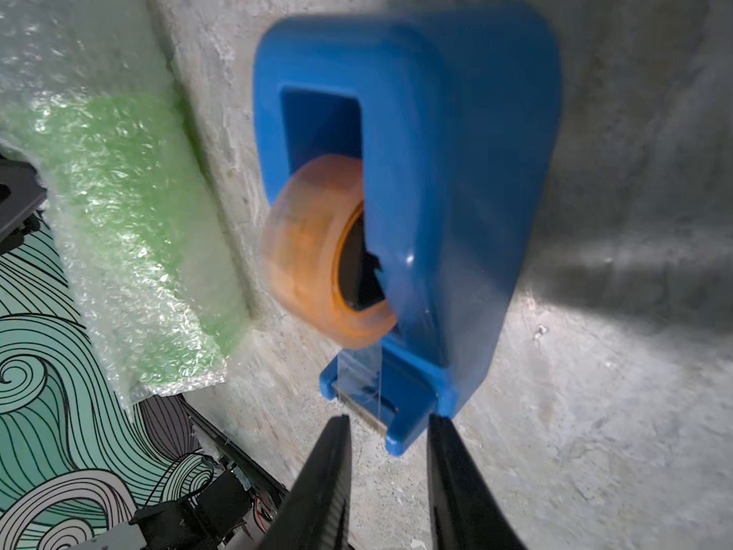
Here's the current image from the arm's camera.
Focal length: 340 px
Determine if the end effector, advanced 150 mm along its pointing direction, would still be short of the bubble wrap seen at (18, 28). no
Before approaching the bubble wrap, how far must I move horizontally and vertically to be lined up? (in millimeters) Leave out the unit. Count right and down as positive. (-164, -99)
